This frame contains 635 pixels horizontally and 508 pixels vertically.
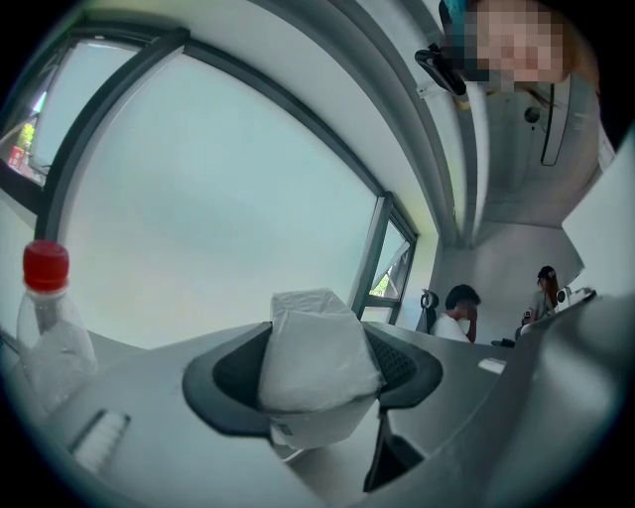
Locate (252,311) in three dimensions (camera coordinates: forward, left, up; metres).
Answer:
(0.643, 0.298, -0.278)

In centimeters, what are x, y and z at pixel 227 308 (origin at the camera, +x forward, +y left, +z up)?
(56.9, 38.2, -24.4)

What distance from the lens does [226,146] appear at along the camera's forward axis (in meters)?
0.482

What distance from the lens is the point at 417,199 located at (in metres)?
1.034

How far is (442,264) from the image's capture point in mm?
2063

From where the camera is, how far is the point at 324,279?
2.973ft

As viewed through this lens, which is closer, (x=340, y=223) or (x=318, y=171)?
(x=318, y=171)

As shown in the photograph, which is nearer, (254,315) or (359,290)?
(254,315)

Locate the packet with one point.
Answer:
(315,348)

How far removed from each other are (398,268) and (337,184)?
1.348 meters

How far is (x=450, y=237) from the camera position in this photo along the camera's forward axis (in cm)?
175.7

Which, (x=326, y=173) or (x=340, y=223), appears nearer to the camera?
(x=326, y=173)

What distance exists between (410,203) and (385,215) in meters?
0.292

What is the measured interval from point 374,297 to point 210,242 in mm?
1247

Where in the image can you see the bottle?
(46, 316)

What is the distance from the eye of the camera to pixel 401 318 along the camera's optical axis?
1.500m

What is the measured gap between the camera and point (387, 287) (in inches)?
67.85

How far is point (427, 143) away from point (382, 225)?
67.0cm

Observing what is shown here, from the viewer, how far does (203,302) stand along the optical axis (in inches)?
19.90
